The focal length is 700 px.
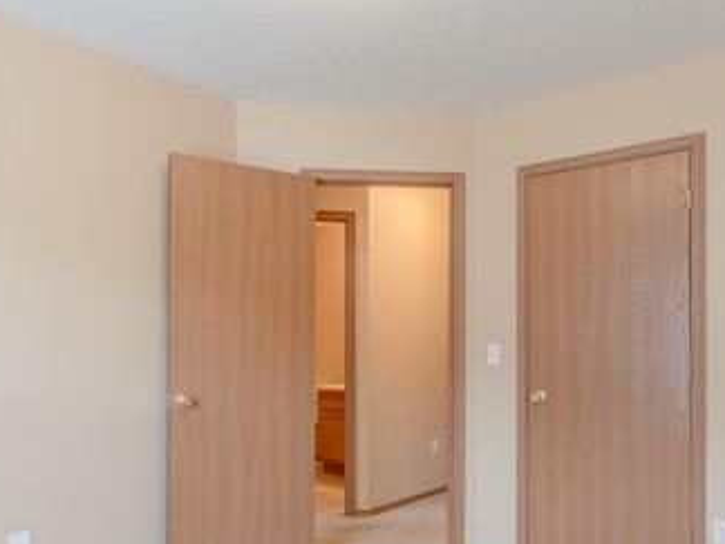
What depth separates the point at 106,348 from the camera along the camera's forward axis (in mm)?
2812

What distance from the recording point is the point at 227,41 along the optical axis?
2795mm

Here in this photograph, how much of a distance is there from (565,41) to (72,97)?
1.97 m

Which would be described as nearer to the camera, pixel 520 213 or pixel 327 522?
pixel 520 213

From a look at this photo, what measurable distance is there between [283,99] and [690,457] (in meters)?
2.46

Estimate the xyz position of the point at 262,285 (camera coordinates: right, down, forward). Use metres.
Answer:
(-0.48, 0.07, 3.27)

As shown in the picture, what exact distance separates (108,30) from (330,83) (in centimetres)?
103

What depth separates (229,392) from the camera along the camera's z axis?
10.3 ft

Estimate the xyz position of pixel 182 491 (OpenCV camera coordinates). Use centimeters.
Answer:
(-80, 97, 294)

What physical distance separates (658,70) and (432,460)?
3.01 meters

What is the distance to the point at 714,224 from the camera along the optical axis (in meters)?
3.07

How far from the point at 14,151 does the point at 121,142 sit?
51cm

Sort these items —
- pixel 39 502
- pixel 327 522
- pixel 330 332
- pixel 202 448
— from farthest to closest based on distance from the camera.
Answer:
pixel 330 332
pixel 327 522
pixel 202 448
pixel 39 502

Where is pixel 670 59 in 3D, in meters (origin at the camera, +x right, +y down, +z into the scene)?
(1.28, -0.88, 3.17)

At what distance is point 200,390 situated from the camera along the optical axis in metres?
3.03

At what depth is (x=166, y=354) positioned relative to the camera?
3041 mm

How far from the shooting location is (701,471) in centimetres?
302

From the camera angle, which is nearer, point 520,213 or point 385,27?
point 385,27

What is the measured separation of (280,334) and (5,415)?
1.31m

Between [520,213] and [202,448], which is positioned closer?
[202,448]

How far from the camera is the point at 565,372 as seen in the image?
3.42 m

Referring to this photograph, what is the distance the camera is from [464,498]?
11.8 feet

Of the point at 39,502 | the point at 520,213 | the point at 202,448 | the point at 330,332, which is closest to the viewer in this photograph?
the point at 39,502
